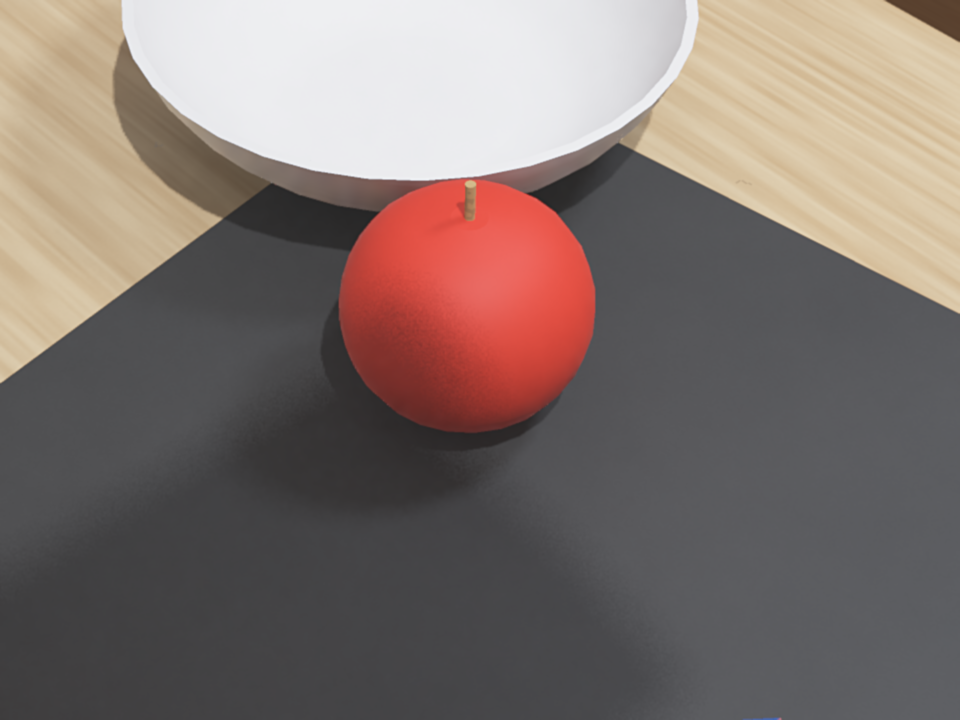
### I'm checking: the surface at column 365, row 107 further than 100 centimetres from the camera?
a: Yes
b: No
b: No

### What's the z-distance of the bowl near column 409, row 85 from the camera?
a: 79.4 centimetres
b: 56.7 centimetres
b: 56.7 centimetres

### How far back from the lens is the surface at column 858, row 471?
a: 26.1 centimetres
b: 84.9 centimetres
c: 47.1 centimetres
c: 47.1 centimetres

